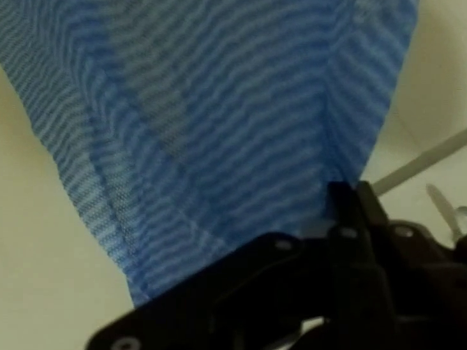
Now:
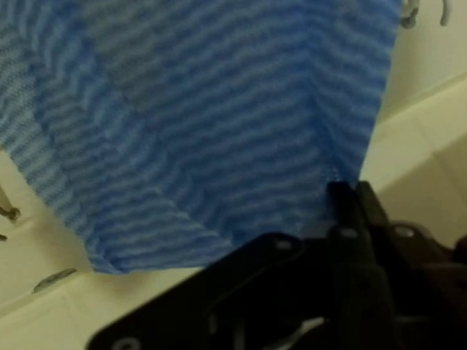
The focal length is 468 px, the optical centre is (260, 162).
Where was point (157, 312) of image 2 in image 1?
on the gripper
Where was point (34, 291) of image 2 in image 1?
out of view
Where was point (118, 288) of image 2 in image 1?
out of view
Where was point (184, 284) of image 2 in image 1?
on the gripper
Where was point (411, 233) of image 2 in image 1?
on the gripper
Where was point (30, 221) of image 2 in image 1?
out of view
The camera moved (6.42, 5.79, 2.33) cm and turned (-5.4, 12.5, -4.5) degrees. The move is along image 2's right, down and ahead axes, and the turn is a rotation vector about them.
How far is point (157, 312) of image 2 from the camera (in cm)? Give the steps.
In image 1: it moves with the camera, so can't triangulate
Depth by eye ≈ 9.5 cm
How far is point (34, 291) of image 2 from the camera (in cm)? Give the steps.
In image 1: out of view, so can't triangulate
Depth by eye ≈ 27.6 cm
